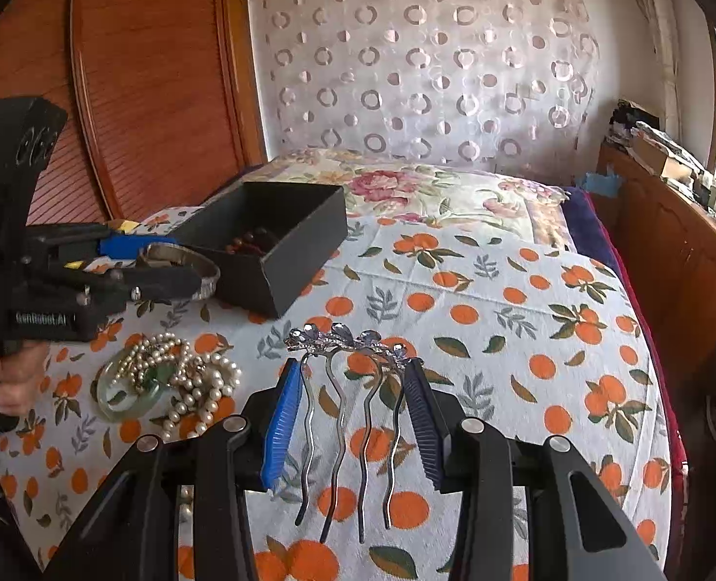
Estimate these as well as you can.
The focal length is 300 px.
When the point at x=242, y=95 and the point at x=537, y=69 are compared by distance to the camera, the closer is the point at x=537, y=69.
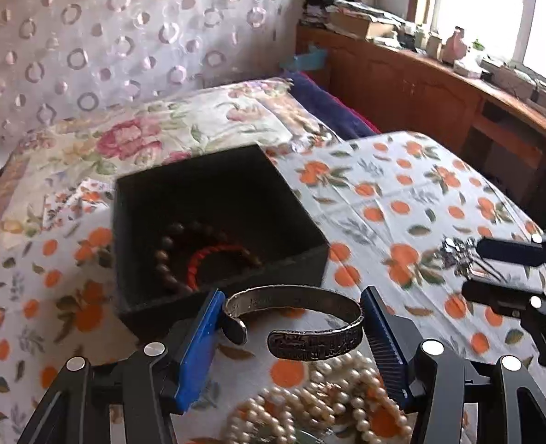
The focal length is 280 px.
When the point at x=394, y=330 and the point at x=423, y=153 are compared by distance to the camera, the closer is the point at x=394, y=330.
